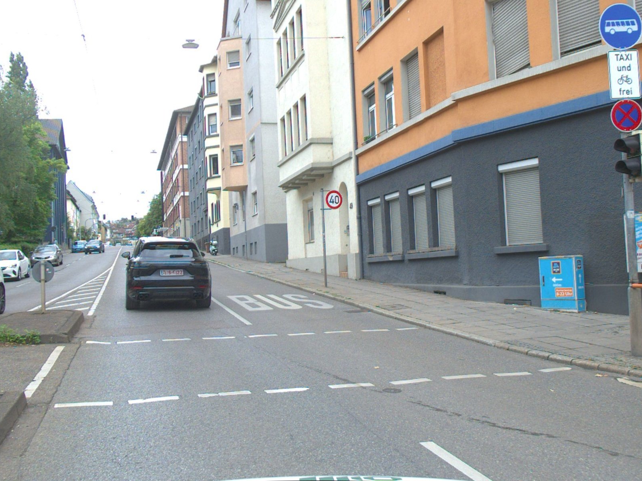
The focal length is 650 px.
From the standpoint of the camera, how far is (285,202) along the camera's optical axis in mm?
37121

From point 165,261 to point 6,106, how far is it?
4766cm

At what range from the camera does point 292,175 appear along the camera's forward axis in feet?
91.0

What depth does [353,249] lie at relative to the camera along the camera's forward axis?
75.3 ft

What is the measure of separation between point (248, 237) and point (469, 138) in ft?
91.4

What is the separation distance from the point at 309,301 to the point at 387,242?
3992 mm

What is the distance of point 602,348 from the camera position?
361 inches

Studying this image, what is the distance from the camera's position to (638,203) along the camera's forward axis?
12.1 metres

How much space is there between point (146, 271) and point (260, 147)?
24.0m

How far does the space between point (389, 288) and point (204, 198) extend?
48.6 metres

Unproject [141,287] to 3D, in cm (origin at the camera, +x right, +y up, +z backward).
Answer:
(-393, -99, -1416)

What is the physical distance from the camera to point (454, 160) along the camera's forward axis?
15.9 m

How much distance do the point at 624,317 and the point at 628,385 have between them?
195 inches

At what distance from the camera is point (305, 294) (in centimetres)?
1953

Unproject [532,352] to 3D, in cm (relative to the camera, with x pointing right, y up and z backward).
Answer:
(301, -152, -923)

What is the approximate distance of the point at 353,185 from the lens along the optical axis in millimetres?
22688

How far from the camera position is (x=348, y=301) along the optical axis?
1679 centimetres

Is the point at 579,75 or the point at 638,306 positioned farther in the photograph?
the point at 579,75

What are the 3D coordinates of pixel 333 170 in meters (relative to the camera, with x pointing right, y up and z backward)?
(0.47, 2.55, -24.75)

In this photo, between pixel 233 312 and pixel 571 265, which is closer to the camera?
pixel 571 265

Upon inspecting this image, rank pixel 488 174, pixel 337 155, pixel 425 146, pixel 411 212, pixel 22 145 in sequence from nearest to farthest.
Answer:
1. pixel 488 174
2. pixel 425 146
3. pixel 411 212
4. pixel 337 155
5. pixel 22 145

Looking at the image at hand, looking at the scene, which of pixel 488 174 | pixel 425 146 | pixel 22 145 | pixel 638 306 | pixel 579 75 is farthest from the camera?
pixel 22 145
